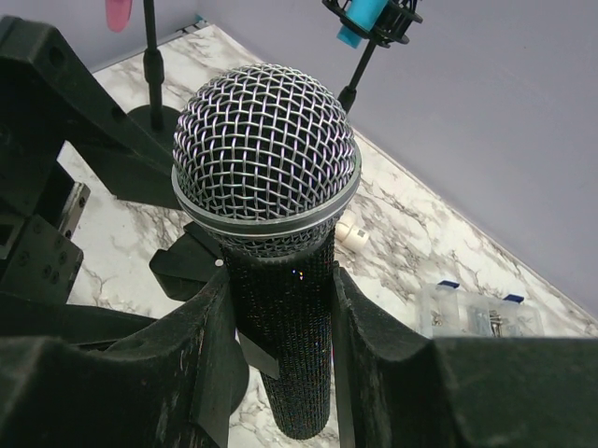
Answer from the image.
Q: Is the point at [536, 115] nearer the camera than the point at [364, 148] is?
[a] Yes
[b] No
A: [a]
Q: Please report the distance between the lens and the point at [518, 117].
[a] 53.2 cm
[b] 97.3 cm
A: [a]
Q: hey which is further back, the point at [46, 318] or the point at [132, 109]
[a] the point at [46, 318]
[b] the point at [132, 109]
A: [b]
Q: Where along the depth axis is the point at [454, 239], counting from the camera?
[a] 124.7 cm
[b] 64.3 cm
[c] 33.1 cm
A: [b]
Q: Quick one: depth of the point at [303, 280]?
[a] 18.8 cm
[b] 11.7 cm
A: [b]
